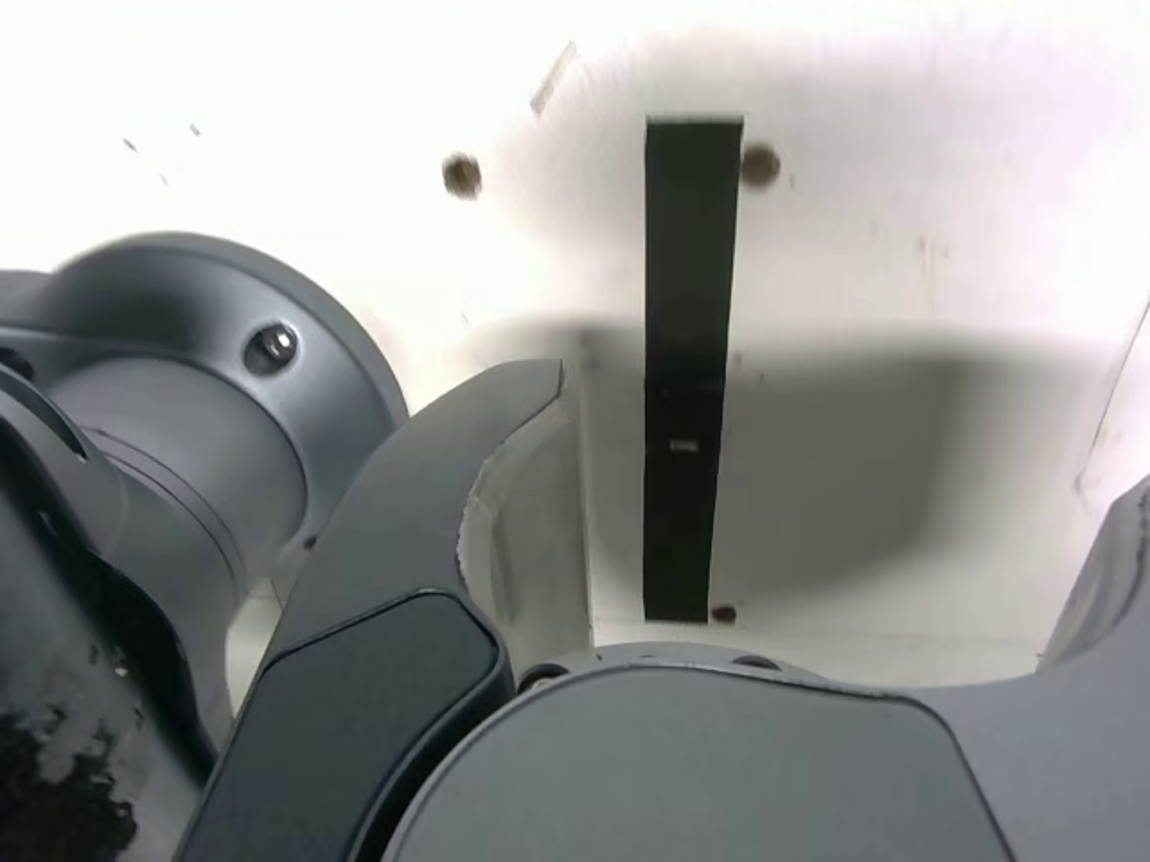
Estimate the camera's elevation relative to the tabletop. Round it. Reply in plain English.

It's 0.16 m up.

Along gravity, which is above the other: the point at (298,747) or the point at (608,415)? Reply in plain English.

It's the point at (298,747).

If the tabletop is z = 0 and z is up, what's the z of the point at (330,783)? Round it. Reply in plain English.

Its height is 0.13 m.

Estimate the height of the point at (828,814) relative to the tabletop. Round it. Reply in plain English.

Its height is 0.13 m.

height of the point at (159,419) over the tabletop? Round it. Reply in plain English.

It's 0.04 m up.

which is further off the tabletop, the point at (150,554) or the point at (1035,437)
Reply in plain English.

The point at (150,554) is higher.

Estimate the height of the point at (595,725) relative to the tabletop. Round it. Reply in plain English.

Its height is 0.12 m.

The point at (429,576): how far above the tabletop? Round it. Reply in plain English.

It's 0.10 m up.

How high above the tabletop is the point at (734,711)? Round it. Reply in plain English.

Its height is 0.12 m.

